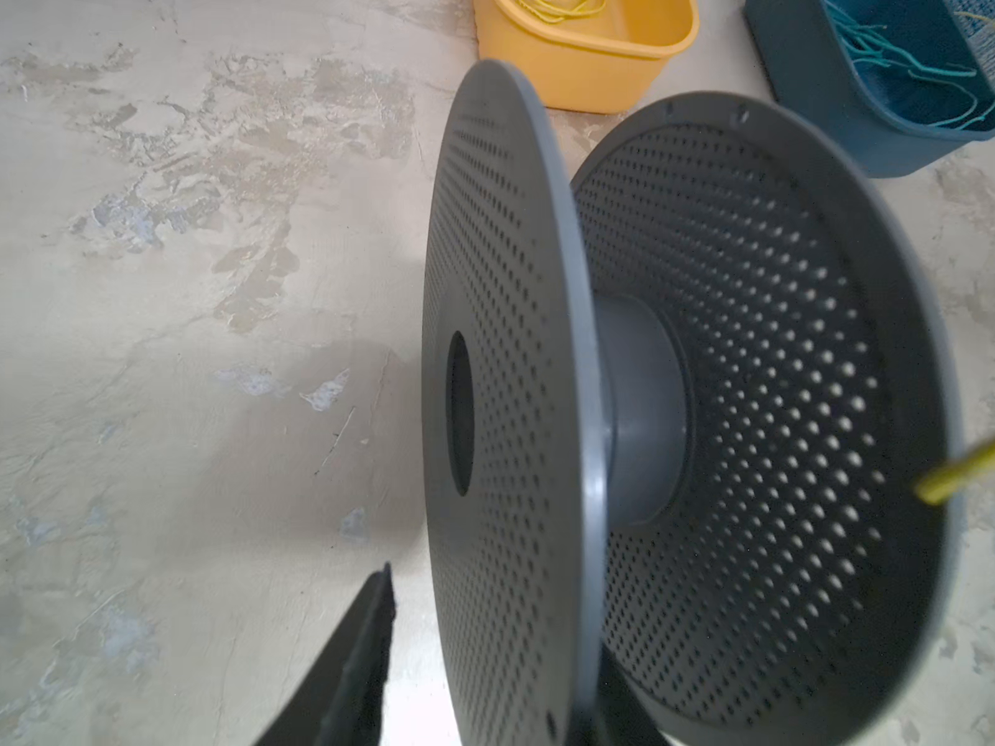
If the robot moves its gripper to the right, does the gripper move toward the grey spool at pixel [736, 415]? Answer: yes
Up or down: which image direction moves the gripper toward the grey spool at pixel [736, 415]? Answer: up
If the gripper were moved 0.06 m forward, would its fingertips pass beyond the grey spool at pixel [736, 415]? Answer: yes
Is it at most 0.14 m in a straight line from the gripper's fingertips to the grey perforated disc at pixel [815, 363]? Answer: yes
